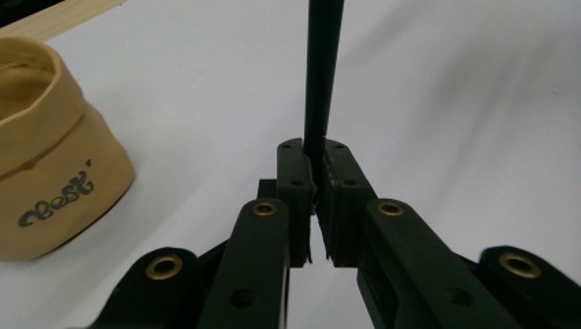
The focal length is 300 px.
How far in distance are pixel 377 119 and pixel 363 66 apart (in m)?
0.06

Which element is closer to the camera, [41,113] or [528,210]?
[41,113]

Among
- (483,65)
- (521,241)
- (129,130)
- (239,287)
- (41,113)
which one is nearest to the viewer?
(239,287)

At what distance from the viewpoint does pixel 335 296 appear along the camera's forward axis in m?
0.15

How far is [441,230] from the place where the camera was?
16.6cm

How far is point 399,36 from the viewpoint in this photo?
0.27m

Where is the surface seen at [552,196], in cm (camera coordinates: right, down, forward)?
(15.8, 1.9, 17.8)

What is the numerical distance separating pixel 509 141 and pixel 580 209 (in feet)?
0.18

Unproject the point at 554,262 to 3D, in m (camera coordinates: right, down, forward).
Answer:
(0.139, 0.052, 0.156)

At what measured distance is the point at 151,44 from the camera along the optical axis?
0.859 ft

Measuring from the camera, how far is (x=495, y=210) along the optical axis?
0.17 metres

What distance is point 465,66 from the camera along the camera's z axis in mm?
244

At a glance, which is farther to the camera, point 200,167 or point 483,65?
point 483,65

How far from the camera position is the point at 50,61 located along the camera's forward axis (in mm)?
135

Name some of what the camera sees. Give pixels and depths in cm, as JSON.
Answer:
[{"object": "tan pouch", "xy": [48, 137], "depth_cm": 12.2}]

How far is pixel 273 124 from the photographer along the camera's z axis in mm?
209

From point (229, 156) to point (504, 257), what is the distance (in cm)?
15.9

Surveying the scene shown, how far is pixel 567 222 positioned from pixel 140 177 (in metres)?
0.25
